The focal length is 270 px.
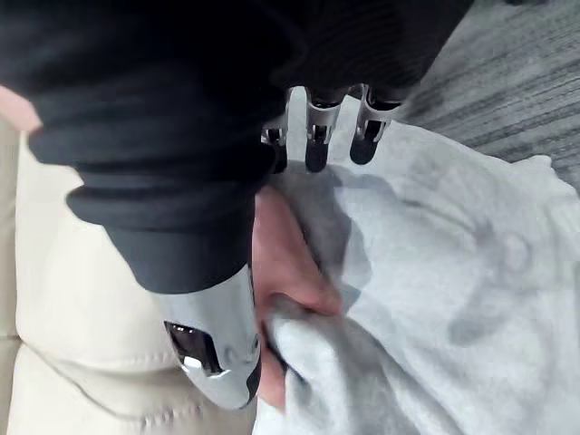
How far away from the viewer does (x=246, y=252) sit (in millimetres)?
76

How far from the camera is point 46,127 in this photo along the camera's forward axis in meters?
0.051

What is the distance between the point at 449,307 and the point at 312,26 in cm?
21.1

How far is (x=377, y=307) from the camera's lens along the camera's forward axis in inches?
8.54

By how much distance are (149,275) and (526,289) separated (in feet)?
0.844

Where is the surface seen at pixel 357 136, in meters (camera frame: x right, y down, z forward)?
(0.041, -0.051, 0.151)

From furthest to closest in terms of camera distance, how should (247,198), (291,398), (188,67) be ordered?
(291,398), (247,198), (188,67)

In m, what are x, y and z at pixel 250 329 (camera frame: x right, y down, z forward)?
(-0.010, 0.032, 0.086)

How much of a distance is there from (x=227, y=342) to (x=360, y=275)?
16.4cm

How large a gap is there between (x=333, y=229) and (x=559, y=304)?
17.4 cm

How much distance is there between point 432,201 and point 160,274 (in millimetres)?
203

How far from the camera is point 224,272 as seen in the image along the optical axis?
7.2 cm

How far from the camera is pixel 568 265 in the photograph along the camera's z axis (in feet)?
0.675

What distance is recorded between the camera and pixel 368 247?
223mm

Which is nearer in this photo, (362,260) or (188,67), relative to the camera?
(188,67)

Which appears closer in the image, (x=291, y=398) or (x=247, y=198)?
(x=247, y=198)

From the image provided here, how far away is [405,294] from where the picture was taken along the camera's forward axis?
0.695 feet

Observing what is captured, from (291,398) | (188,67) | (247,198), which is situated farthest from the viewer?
(291,398)

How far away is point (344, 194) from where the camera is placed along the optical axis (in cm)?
22.8

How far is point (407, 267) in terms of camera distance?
0.214 metres

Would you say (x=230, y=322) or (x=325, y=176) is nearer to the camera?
(x=230, y=322)

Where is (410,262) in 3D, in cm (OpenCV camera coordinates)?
(10.0, 2.7, 21.3)
